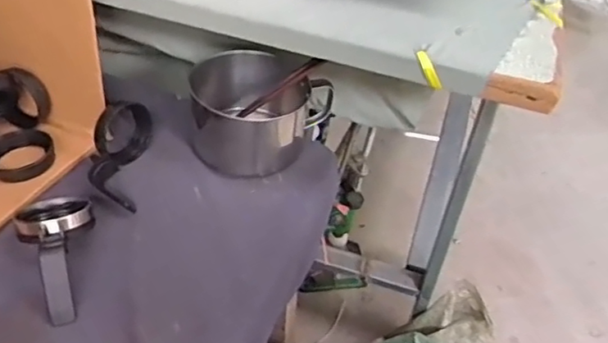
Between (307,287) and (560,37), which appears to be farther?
(560,37)

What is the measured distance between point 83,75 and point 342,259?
54.8 cm

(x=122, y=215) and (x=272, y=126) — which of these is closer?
(x=122, y=215)

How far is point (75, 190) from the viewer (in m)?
0.619

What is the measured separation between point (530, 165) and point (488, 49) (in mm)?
1056

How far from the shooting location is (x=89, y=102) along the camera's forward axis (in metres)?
0.662

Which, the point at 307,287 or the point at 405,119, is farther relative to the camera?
the point at 307,287

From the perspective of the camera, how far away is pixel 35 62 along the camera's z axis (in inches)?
25.78

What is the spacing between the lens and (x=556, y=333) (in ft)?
3.353

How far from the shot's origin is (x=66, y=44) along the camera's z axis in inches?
24.23

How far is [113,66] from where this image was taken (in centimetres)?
89.0

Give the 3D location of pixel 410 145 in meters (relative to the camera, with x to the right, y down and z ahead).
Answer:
(0.267, -0.065, 1.462)

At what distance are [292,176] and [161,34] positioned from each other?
0.858 ft

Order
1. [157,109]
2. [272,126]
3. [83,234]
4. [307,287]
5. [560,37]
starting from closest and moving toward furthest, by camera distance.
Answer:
[83,234]
[272,126]
[157,109]
[307,287]
[560,37]

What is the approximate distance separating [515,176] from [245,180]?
3.621 ft

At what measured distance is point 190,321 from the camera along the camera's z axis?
533mm

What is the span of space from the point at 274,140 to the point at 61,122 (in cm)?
25.4

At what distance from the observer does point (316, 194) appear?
674 millimetres

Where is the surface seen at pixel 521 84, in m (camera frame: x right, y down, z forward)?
(0.197, -0.078, 0.526)

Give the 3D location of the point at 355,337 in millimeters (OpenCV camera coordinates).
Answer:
(94, 305, 1069)

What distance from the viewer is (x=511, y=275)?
122.8 centimetres

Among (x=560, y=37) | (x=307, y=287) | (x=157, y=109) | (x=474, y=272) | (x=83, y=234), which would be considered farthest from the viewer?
(x=560, y=37)

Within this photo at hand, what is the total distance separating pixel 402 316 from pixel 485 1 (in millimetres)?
647
